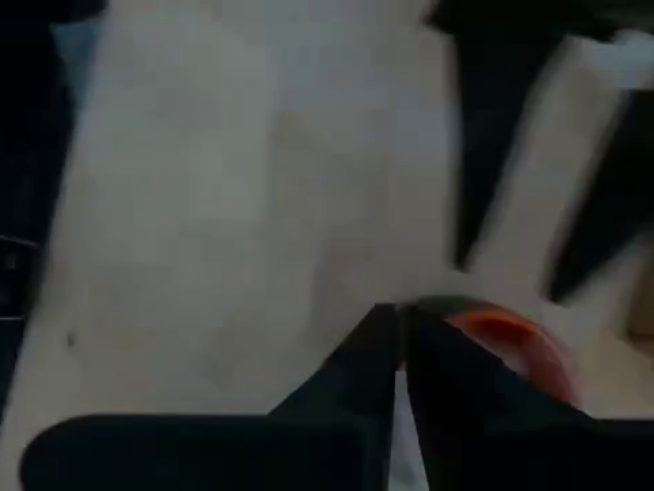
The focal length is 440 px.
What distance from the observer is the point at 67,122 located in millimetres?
289

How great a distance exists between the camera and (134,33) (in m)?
0.305

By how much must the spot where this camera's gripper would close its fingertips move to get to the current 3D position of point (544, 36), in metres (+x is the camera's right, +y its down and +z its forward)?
(0.038, -0.072, 0.001)

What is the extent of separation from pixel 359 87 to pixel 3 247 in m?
0.237

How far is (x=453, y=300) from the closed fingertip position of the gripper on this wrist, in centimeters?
20.8

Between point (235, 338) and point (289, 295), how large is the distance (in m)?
0.043

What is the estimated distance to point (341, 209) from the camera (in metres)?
0.303

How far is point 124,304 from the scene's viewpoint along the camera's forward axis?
0.275 m

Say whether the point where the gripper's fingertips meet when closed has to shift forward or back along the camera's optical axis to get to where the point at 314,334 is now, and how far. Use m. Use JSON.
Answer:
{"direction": "forward", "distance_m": 0.178}

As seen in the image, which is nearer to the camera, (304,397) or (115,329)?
(304,397)

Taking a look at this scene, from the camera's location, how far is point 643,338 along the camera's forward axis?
301 mm

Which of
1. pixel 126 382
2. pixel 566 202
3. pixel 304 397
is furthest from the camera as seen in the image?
pixel 566 202

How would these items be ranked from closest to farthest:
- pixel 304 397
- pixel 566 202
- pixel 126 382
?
pixel 304 397 < pixel 126 382 < pixel 566 202

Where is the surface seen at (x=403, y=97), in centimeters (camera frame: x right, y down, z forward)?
(5.7, -10.9, 32.3)

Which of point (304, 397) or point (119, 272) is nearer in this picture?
point (304, 397)

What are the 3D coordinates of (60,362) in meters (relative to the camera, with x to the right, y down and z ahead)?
(-0.155, 0.068, 0.265)

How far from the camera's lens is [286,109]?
0.310 meters

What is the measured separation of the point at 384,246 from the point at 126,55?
216 millimetres

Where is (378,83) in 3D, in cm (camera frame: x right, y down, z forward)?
(3.8, -11.8, 32.2)

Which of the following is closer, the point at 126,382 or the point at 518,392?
the point at 518,392

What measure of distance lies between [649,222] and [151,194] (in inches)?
10.45

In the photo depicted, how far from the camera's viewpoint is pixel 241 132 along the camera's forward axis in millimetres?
303

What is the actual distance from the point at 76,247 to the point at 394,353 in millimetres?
259

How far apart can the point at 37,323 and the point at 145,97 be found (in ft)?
0.509

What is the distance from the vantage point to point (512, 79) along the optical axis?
0.117 metres

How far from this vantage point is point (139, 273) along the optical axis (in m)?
0.279

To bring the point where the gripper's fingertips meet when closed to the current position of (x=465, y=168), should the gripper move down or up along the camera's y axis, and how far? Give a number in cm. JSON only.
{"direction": "up", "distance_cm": 4.2}
